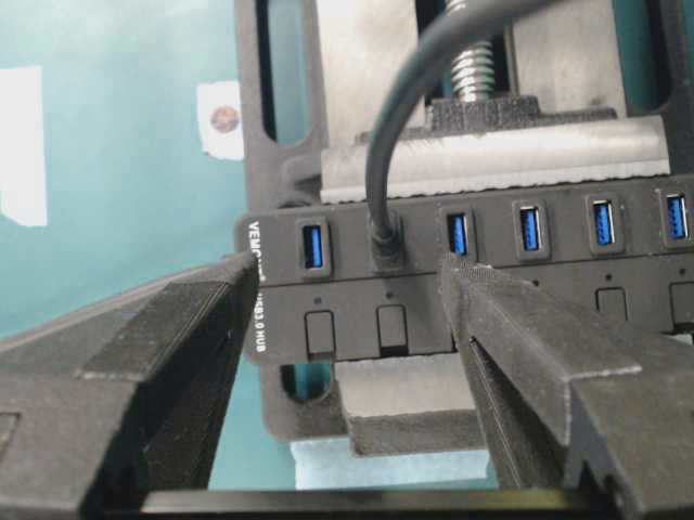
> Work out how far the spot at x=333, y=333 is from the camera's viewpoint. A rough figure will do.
20 cm
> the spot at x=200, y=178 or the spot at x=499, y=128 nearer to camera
The spot at x=499, y=128
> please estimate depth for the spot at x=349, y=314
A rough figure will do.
20 cm
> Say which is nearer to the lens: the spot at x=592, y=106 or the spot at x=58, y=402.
The spot at x=58, y=402
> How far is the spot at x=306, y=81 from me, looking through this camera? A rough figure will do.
26 cm
